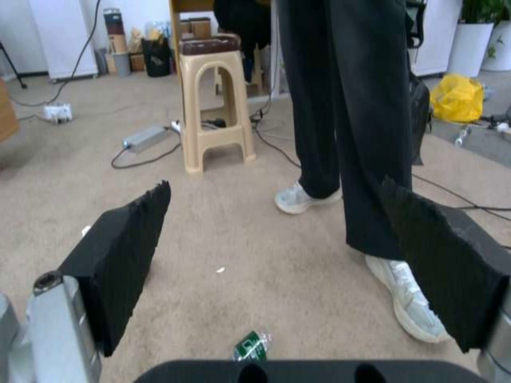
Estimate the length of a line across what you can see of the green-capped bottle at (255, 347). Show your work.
Real size ≈ 7.0 cm
Opposite edges: (237, 344), (267, 349)
Size in the image = sqrt((267 - 237)^2 + (349 - 344)^2) = 30 px
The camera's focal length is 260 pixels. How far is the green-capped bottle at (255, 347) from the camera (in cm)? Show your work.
Distance from the camera = focal length * real size / size in the image = 260 * 7.0 / 30 = 60.7 cm
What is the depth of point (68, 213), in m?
1.114
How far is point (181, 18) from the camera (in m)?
3.896
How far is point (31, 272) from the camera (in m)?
0.858
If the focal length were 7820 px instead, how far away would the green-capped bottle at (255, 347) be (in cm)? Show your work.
Distance from the camera = focal length * real size / size in the image = 7820 * 7.0 / 30 = 1824.7 cm
